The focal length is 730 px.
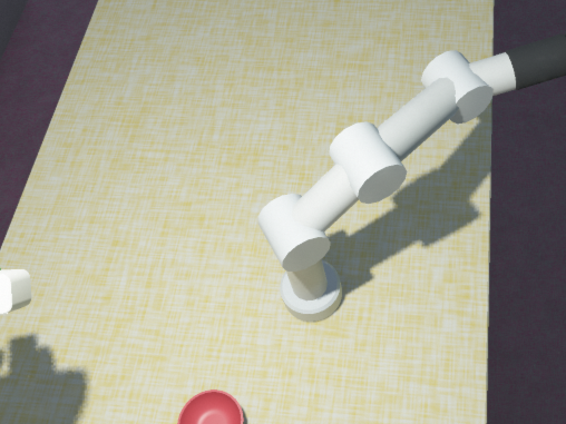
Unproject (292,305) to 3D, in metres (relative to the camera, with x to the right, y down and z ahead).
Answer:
(0.013, 0.127, 1.000)

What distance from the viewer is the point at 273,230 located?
0.865 m

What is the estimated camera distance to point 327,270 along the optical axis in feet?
3.338

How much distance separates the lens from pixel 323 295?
999mm

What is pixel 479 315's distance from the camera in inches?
38.74

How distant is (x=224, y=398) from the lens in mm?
968

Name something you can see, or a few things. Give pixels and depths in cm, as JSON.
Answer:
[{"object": "bowl", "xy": [210, 423], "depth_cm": 96.8}]

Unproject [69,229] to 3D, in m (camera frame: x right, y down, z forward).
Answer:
(-0.328, 0.028, 1.165)

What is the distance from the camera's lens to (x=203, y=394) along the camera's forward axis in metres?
0.968

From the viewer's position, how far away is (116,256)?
1127 millimetres

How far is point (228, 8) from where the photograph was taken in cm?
136.2
